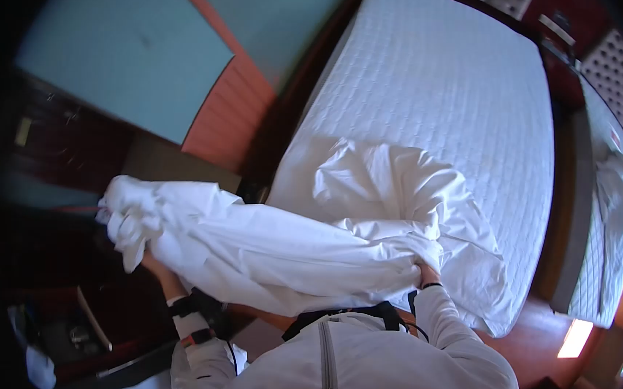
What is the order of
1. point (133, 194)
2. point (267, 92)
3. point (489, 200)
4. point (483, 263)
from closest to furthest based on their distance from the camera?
point (133, 194), point (483, 263), point (489, 200), point (267, 92)

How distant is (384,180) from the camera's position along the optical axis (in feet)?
2.542

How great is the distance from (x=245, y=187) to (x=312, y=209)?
2.435ft

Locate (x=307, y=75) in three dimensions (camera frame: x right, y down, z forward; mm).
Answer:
(-33, -763, 1298)

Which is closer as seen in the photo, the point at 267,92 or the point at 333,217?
the point at 333,217

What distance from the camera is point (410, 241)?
627 millimetres

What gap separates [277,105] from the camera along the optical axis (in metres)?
1.208

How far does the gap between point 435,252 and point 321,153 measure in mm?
573

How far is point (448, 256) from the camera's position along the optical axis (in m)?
0.698

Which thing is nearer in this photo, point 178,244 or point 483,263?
point 178,244

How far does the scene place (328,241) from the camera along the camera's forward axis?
560 millimetres

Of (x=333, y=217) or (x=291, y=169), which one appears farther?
(x=291, y=169)

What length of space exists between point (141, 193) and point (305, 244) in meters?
0.389

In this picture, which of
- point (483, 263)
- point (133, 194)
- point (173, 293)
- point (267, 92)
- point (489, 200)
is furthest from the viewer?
point (267, 92)

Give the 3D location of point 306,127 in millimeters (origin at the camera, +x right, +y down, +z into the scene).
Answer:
(-21, -287, 928)

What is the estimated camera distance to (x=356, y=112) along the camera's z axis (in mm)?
891

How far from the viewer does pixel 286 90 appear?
124.9 cm

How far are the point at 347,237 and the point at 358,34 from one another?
40.61 inches

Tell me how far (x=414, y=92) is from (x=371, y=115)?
0.236 meters

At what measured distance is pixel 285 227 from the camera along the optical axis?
534mm

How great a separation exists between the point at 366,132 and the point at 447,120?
0.372 meters

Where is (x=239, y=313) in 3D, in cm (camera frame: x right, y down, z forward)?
(-49.8, 79.0, 129.9)

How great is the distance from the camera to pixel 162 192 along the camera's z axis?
0.360 metres
